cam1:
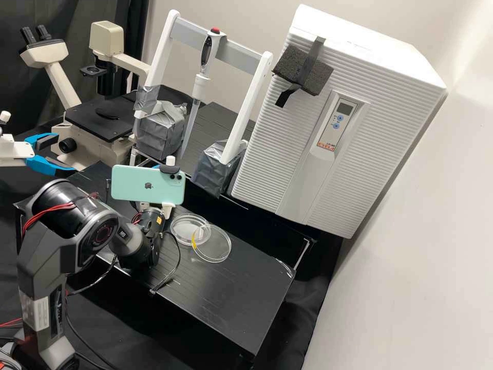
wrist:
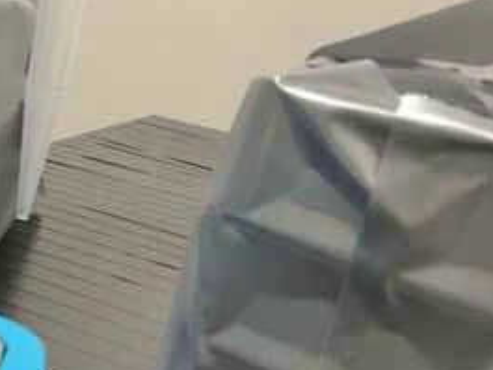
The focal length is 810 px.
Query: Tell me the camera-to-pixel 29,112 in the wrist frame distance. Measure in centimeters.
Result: 20.8 cm
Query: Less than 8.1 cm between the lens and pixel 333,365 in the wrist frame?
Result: no
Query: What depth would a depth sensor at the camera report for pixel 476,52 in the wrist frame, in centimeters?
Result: 26.4 cm
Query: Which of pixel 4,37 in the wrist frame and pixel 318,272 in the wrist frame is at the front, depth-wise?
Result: pixel 318,272 in the wrist frame
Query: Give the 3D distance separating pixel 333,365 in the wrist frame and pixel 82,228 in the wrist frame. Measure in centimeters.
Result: 24.1 cm
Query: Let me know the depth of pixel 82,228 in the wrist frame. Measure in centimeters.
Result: 41.5 cm
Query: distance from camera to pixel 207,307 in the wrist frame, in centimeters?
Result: 20.6 cm
